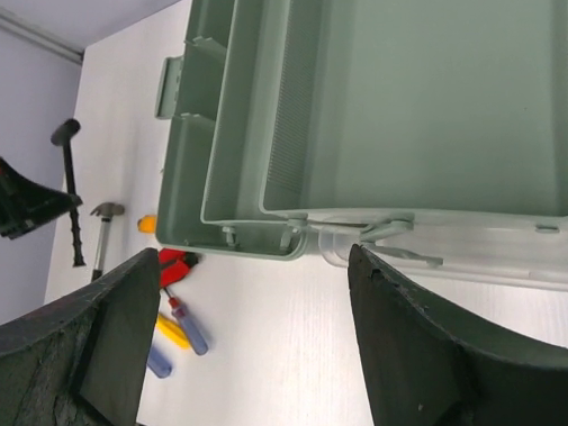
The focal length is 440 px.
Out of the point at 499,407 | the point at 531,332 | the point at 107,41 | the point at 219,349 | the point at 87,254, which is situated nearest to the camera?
the point at 499,407

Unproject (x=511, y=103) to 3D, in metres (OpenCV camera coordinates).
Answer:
(0.125, -0.060, 0.243)

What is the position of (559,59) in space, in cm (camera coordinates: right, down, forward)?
(14.5, -8.1, 23.2)

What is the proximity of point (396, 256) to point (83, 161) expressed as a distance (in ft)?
2.372

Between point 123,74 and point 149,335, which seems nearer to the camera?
point 149,335

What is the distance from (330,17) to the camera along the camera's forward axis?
322 millimetres

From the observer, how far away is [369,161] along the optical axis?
0.936 feet

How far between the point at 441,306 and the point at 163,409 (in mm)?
612

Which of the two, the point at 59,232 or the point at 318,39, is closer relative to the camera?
the point at 318,39

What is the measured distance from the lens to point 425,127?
0.268 m

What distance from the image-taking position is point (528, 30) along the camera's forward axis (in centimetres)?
24.5

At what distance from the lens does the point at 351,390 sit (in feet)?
1.534

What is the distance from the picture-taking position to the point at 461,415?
0.069m

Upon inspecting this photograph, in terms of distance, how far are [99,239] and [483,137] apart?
68.3cm

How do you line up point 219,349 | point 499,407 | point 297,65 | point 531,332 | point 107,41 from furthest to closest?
point 107,41
point 219,349
point 531,332
point 297,65
point 499,407

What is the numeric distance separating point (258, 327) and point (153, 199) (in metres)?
0.293

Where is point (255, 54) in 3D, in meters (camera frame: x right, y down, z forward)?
(-0.029, -0.162, 0.443)

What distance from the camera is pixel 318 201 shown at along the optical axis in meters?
0.302

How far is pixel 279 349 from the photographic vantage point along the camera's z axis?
525 millimetres

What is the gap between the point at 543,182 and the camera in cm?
22.7

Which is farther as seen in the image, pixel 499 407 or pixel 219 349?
pixel 219 349

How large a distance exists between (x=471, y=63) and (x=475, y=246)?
0.211 m

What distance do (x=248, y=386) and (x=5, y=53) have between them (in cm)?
83.1
